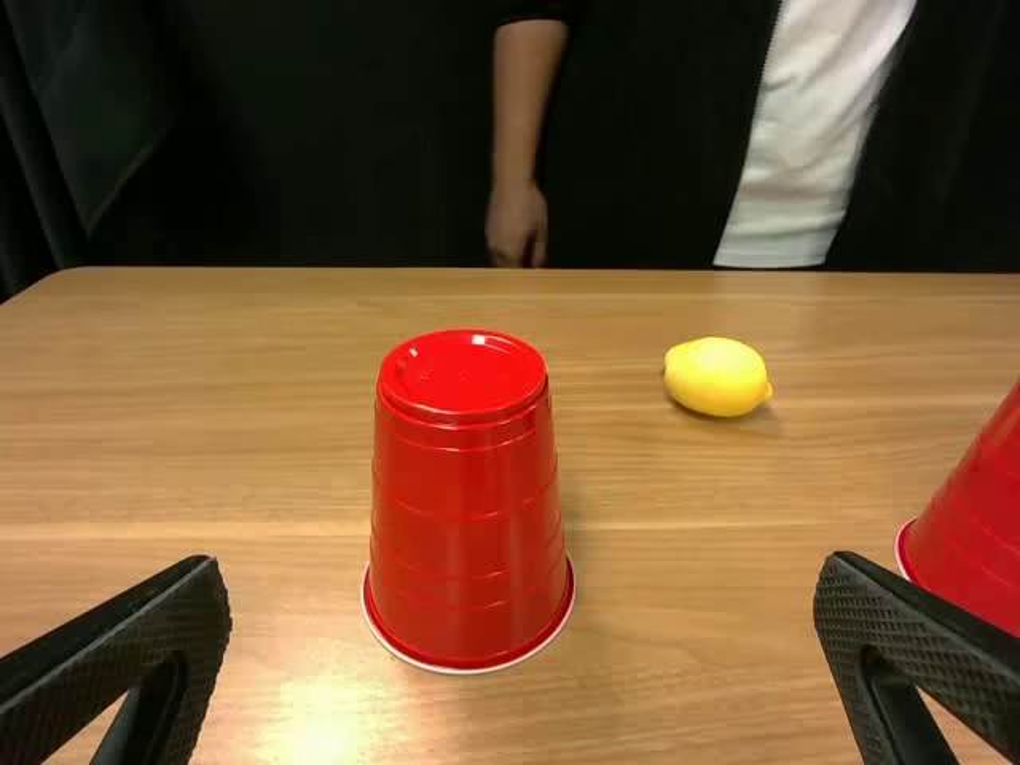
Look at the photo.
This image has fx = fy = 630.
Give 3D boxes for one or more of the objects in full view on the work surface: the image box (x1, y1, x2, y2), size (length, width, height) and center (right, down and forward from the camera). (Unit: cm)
- red plastic cup: [362, 330, 574, 674], [7.0, 6.9, 11.4], [-1.5, 5.1, 24.1] cm

